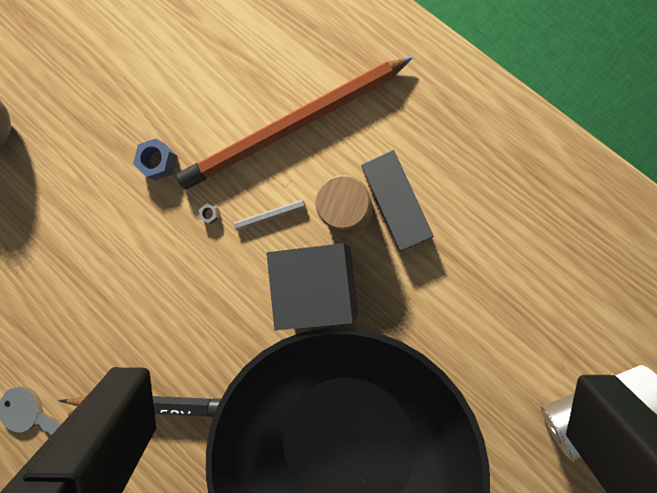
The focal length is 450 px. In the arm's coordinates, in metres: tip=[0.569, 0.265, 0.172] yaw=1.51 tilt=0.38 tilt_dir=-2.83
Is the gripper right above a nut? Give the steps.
Nut: at (203, 212)
Where the gripper would land: (375, 342)
Gap right in the image ~ -0.098 m
Gap up in the image ~ 0.064 m
Image right, in the arm's axes = (cos(yaw), sin(yaw)) = (cos(1.51), sin(1.51)) = (0.061, 0.998)
Image up, in the arm's axes = (-sin(yaw), cos(yaw)) = (-0.998, 0.061)
Move = gap right * image right + gap up * image up = -0.098 * (0.061, 0.998) + 0.064 * (-0.998, 0.061) = (-0.070, -0.094) m
Goal = tip + move = (0.569, 0.265) + (-0.070, -0.094) = (0.499, 0.171) m
Length of the move = sqrt((-0.070)**2 + (-0.094)**2) = 0.117 m
Lined up (within 0.02 m)? 0.117 >= 0.02, so no
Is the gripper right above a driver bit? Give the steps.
Driver bit: at (270, 215)
Where the gripper would land: (375, 342)
Gap right in the image ~ -0.059 m
Gap up in the image ~ 0.063 m
Image right, in the arm's axes = (cos(yaw), sin(yaw)) = (cos(1.51), sin(1.51)) = (0.061, 0.998)
Image up, in the arm's axes = (-sin(yaw), cos(yaw)) = (-0.998, 0.061)
Move = gap right * image right + gap up * image up = -0.059 * (0.061, 0.998) + 0.063 * (-0.998, 0.061) = (-0.066, -0.055) m
Goal = tip + move = (0.569, 0.265) + (-0.066, -0.055) = (0.503, 0.210) m
Length of the move = sqrt((-0.066)**2 + (-0.055)**2) = 0.086 m
Lined up (within 0.02 m)? 0.086 >= 0.02, so no
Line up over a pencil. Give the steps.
Pencil: at (172, 405)
Where the gripper would land: (375, 342)
Gap right in the image ~ -0.109 m
Gap up in the image ~ -0.042 m
Image right, in the arm's axes = (cos(yaw), sin(yaw)) = (cos(1.51), sin(1.51)) = (0.061, 0.998)
Image up, in the arm's axes = (-sin(yaw), cos(yaw)) = (-0.998, 0.061)
Move = gap right * image right + gap up * image up = -0.109 * (0.061, 0.998) + (-0.042) * (-0.998, 0.061) = (0.035, -0.111) m
Goal = tip + move = (0.569, 0.265) + (0.035, -0.111) = (0.604, 0.154) m
Length of the move = sqrt(0.035**2 + (-0.111)**2) = 0.116 m
Already lined up (within 0.02 m)? 0.116 >= 0.02, so no
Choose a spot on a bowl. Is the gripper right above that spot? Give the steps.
Bowl: at (344, 422)
Where the gripper would land: (375, 342)
Gap right in the image ~ -0.016 m
Gap up in the image ~ -0.046 m
Image right, in the arm's axes = (cos(yaw), sin(yaw)) = (cos(1.51), sin(1.51)) = (0.061, 0.998)
Image up, in the arm's axes = (-sin(yaw), cos(yaw)) = (-0.998, 0.061)
Move = gap right * image right + gap up * image up = -0.016 * (0.061, 0.998) + (-0.046) * (-0.998, 0.061) = (0.045, -0.019) m
Goal = tip + move = (0.569, 0.265) + (0.045, -0.019) = (0.614, 0.246) m
Length of the move = sqrt(0.045**2 + (-0.019)**2) = 0.049 m
Lined up (within 0.02 m)? 0.049 >= 0.02, so no
